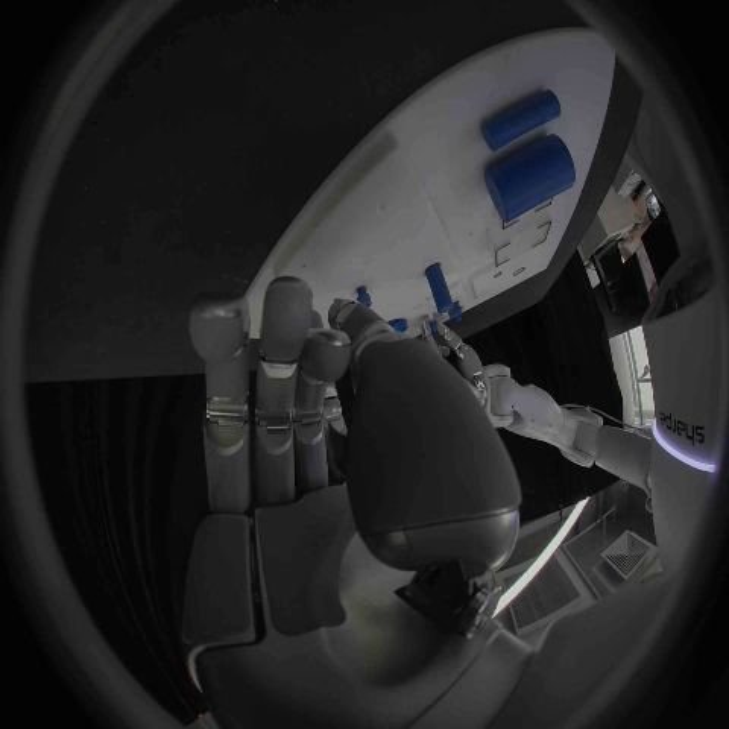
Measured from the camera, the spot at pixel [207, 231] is 97 millimeters away.
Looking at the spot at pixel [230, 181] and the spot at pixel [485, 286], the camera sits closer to the spot at pixel [230, 181].
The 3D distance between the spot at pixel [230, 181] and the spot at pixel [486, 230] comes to 213 millimeters.
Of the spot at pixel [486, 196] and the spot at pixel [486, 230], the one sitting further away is the spot at pixel [486, 230].
